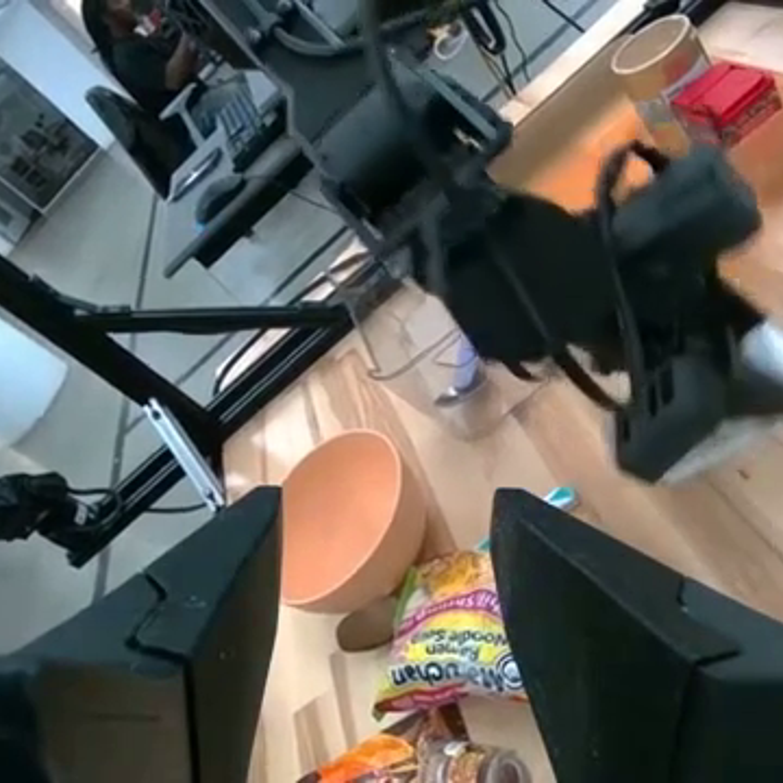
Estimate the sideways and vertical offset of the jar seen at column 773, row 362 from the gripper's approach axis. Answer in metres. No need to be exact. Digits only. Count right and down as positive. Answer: [+0.22, +0.05]
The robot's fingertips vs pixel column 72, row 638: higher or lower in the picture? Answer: higher
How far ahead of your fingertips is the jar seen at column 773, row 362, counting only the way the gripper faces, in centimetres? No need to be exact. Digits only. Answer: 24
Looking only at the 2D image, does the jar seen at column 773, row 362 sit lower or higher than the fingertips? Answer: higher
